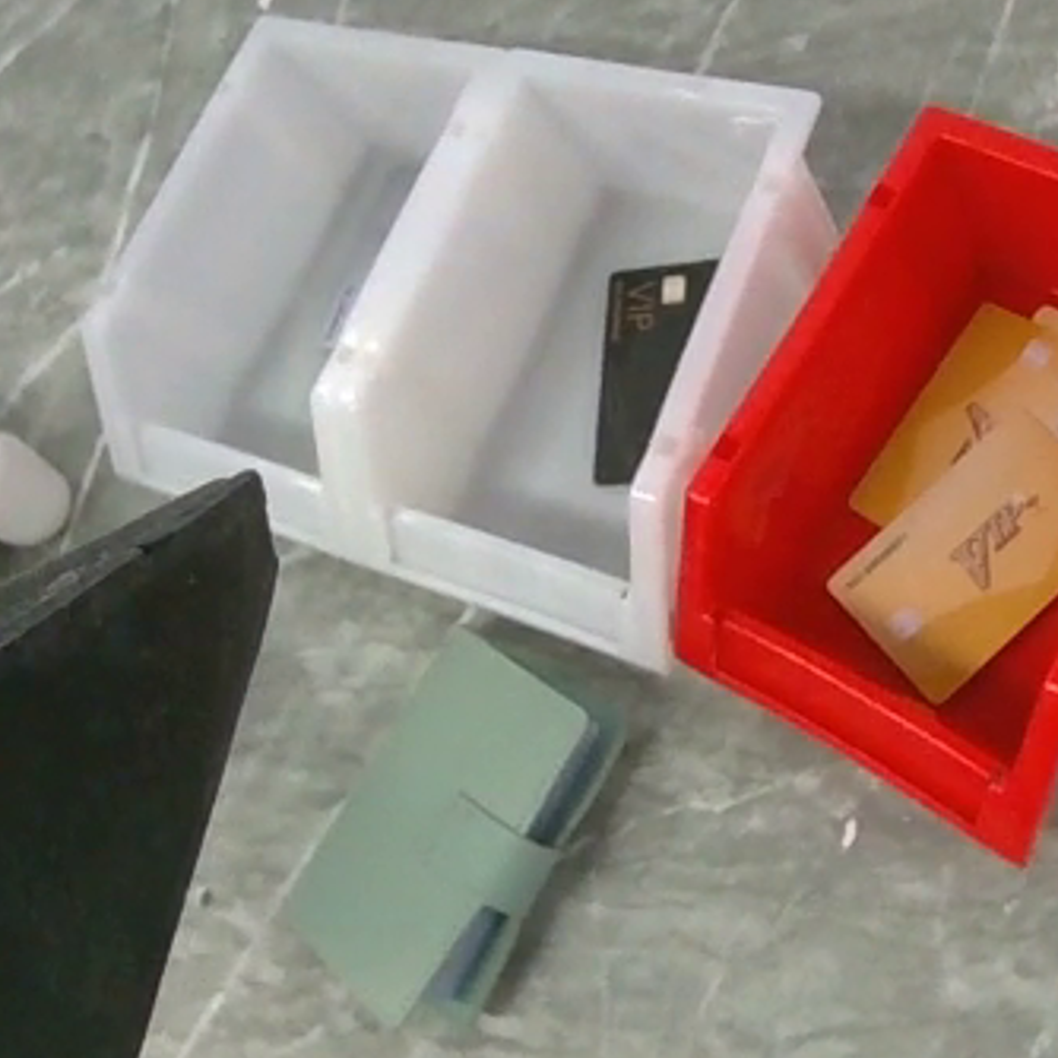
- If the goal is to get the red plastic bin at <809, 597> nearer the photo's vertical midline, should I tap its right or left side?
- right
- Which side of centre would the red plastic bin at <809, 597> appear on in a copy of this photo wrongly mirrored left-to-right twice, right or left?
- right
